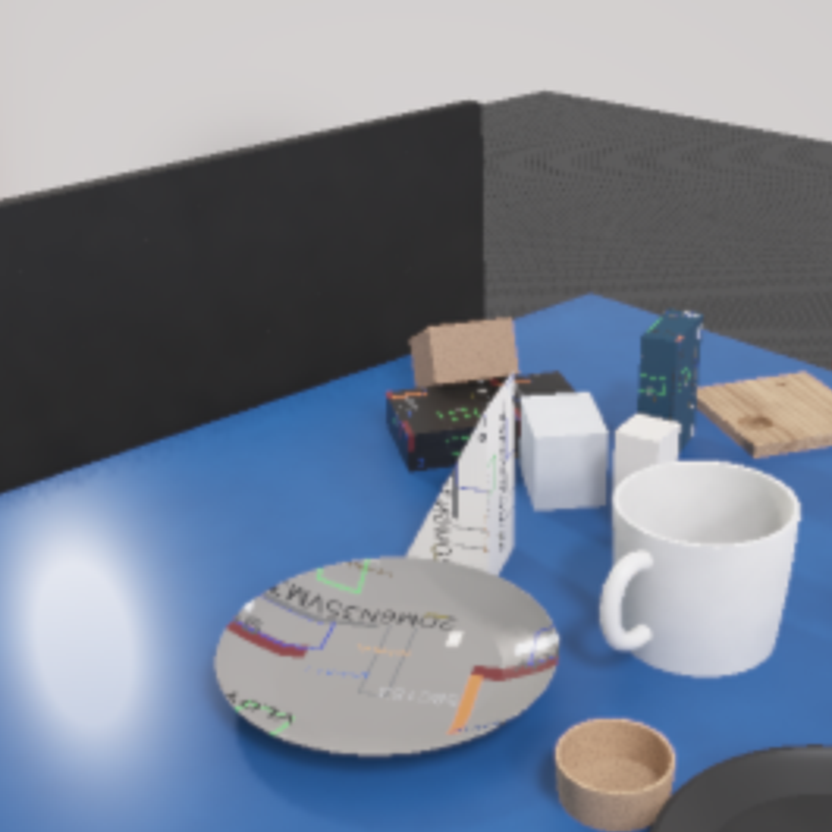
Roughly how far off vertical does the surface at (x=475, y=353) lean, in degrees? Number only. 27
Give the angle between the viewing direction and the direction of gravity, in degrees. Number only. 66
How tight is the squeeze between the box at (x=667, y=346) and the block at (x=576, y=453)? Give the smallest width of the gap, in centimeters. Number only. 3.4
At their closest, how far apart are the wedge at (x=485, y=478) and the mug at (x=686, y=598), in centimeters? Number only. 7.5
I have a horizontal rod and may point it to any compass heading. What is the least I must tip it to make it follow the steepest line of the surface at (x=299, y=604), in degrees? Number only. 24
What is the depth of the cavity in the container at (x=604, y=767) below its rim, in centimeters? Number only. 2.1
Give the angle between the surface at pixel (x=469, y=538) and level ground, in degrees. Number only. 90
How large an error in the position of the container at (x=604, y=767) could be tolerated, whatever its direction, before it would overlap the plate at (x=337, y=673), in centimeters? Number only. 3.0
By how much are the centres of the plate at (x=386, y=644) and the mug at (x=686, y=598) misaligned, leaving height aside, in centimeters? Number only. 17.3
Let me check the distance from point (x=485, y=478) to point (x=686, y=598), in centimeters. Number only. 13.6
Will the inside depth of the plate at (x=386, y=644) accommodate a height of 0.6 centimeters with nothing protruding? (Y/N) Y.
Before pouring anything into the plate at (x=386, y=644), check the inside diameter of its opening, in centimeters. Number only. 18.0
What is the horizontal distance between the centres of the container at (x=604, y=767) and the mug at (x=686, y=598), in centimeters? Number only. 14.8
